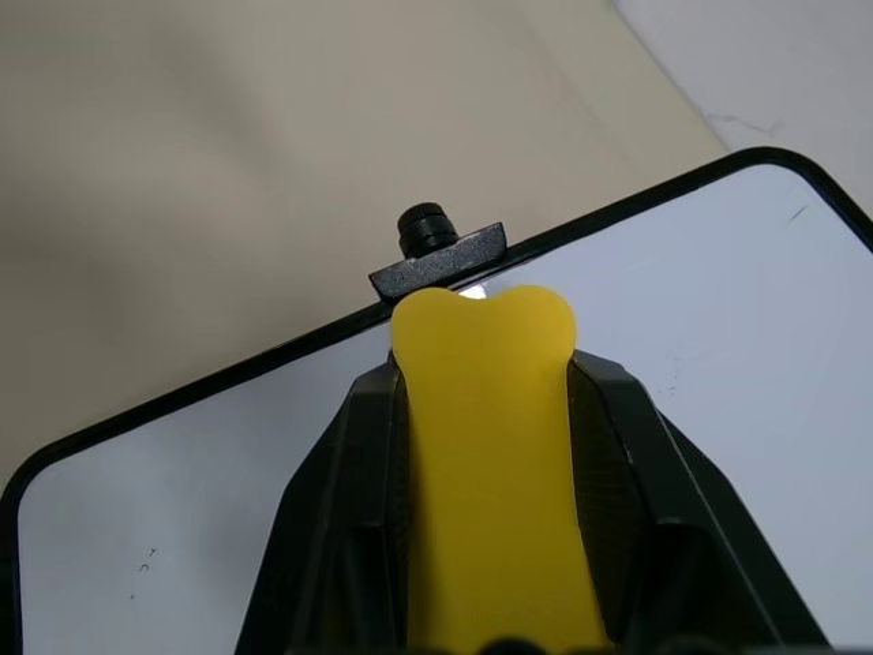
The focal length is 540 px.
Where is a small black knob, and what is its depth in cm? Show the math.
Location: (427, 225)
Edges: (400, 238), (448, 218)
Apparent size = √((448 - 400)² + (238 - 218)²) = 52 px
True size ≈ 1.2 cm
Depth = focal length · true size / apparent size = 540 · 1.2 / 52 = 12.5 cm
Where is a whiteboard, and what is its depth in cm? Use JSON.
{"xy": [763, 354], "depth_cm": 11.0}
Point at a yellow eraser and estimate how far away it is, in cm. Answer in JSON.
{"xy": [490, 450], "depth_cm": 8.9}
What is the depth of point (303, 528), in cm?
6.5
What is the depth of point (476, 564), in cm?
8.3
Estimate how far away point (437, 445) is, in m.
0.09
